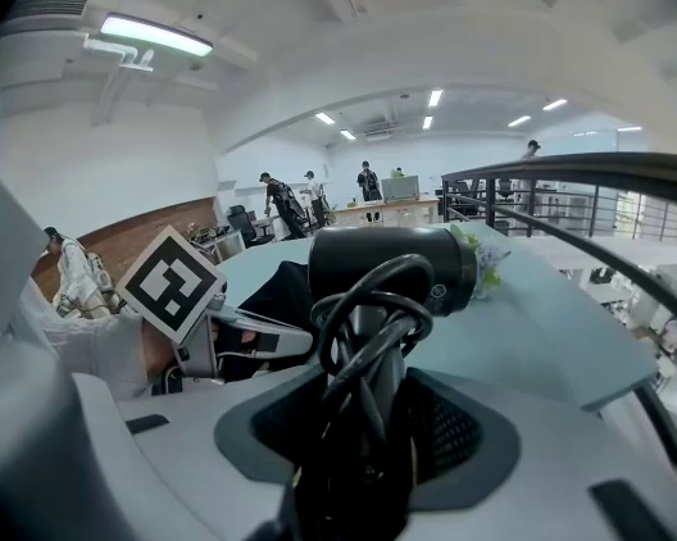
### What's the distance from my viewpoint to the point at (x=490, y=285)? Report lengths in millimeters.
about 244 mm

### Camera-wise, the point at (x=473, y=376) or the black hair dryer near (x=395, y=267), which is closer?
the black hair dryer near (x=395, y=267)

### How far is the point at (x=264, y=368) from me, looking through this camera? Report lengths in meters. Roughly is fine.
about 0.22 m

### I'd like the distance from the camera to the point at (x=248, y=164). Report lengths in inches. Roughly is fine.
about 150 in

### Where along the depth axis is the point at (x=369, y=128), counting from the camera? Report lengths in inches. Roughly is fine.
about 223 in

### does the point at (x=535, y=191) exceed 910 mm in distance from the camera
yes

